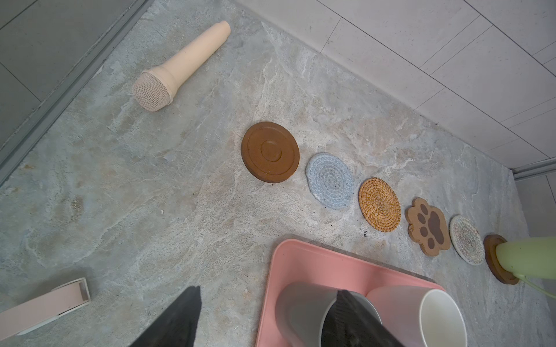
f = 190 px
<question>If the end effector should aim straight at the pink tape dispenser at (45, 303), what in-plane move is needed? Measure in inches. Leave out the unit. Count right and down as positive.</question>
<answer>-8.4, 3.6</answer>
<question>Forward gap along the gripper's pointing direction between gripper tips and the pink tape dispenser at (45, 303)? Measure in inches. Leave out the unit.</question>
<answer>2.1</answer>
